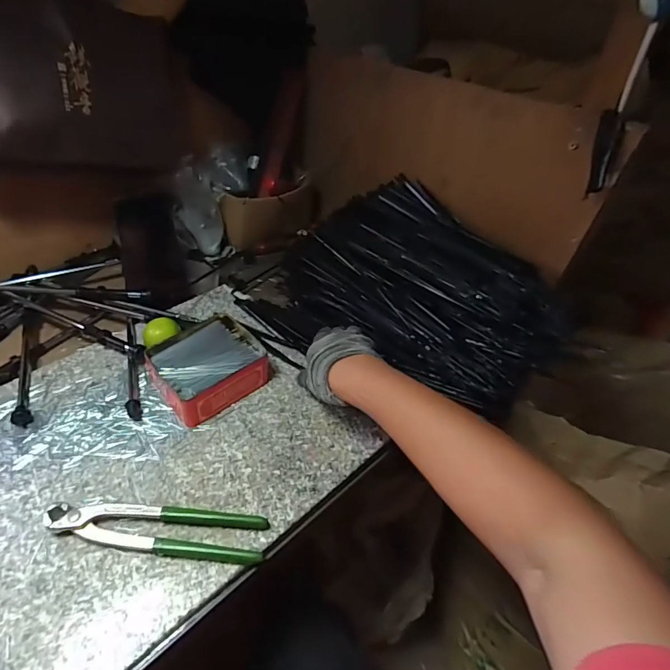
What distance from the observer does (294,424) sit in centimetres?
50.1

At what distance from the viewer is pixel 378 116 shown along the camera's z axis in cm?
72.4

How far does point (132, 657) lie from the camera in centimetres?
32.3

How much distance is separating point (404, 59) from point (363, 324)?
93.7cm

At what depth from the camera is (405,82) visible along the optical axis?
2.185 feet

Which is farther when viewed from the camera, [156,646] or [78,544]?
[78,544]

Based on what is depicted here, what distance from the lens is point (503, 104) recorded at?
0.584 metres

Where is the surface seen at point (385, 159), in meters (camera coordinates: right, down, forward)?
(0.080, -0.301, 0.751)

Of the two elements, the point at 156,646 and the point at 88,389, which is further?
the point at 88,389

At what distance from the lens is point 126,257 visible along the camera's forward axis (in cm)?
60.7

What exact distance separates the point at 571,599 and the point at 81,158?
0.669 metres

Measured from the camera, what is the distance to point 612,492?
2.076ft

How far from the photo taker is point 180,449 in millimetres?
457

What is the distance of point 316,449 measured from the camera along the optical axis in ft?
1.576

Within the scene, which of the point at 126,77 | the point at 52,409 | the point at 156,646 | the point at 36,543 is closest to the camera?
the point at 156,646

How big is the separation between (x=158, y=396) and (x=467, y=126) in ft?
1.806

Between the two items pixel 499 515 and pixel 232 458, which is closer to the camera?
pixel 499 515

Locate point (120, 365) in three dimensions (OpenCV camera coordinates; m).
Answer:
(-0.281, 0.039, 0.529)

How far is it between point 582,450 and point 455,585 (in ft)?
1.592

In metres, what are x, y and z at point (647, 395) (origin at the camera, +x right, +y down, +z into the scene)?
(0.564, 0.110, 0.892)

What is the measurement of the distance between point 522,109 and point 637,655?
0.555m

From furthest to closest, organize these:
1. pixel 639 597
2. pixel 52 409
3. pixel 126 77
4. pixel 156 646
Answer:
1. pixel 126 77
2. pixel 52 409
3. pixel 156 646
4. pixel 639 597

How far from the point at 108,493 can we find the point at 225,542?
13.1 cm
